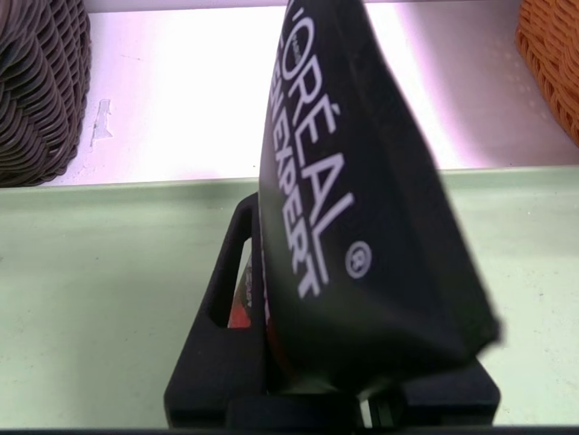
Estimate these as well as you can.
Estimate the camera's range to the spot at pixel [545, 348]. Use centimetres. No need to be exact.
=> 15cm.
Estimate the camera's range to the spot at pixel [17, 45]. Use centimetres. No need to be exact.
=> 12cm.
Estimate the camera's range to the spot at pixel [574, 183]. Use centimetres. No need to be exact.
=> 19cm.
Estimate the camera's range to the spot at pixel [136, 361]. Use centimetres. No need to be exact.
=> 15cm.
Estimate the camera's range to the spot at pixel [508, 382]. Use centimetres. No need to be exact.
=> 15cm.
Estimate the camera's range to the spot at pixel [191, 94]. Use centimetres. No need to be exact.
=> 23cm.
